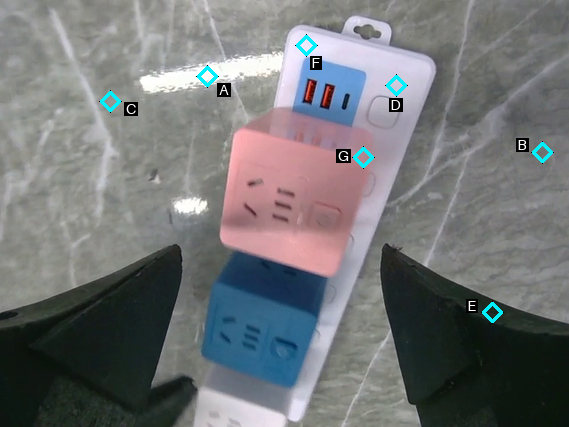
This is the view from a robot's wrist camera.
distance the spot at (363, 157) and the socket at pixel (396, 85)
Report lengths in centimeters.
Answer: The distance is about 6.3 centimeters.
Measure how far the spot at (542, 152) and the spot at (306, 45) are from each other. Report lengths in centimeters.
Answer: Looks like 15.1 centimeters.
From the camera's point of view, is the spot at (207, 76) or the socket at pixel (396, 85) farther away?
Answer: The spot at (207, 76) is more distant.
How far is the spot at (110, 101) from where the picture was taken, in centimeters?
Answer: It's roughly 24.9 centimeters from the lens.
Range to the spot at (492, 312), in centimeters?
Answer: Approximately 7.9 centimeters.
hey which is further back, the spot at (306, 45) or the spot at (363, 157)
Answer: The spot at (306, 45) is farther.
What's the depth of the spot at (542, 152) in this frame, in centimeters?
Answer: That's 20.5 centimeters.
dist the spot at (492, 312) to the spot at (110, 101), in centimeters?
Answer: roughly 26.5 centimeters
